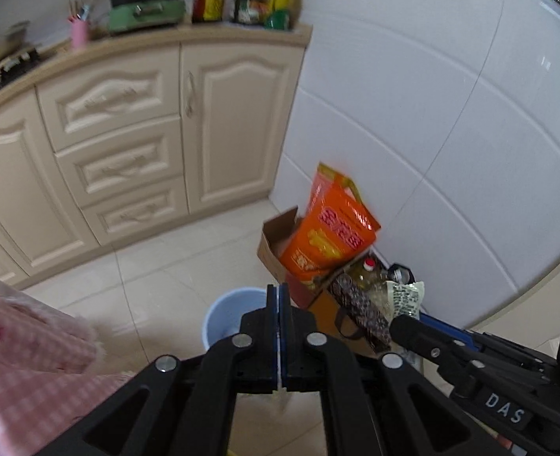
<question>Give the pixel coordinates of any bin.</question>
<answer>(225, 305)</answer>
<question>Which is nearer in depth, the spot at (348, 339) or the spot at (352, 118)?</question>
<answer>the spot at (348, 339)</answer>
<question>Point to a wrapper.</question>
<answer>(404, 298)</answer>
